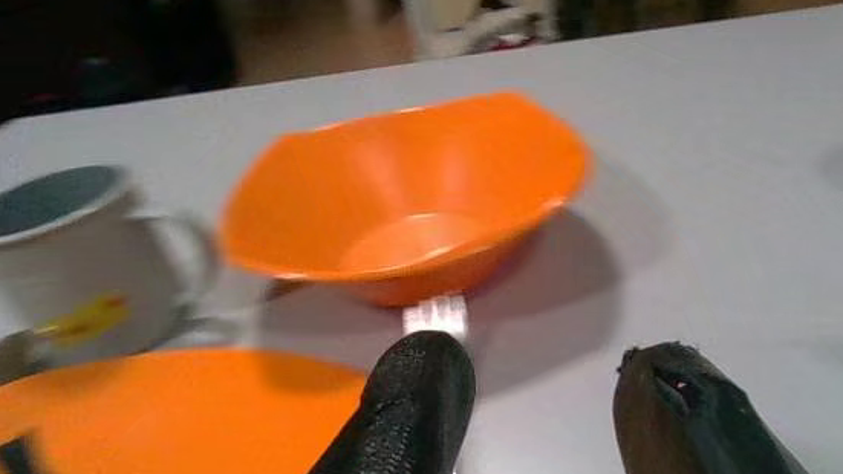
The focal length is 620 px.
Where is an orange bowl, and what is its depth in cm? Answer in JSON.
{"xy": [400, 207], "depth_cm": 38.5}
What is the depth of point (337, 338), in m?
0.307
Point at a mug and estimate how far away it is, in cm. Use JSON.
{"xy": [86, 274], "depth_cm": 29.1}
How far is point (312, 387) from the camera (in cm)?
27.4
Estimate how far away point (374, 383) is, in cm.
8.2
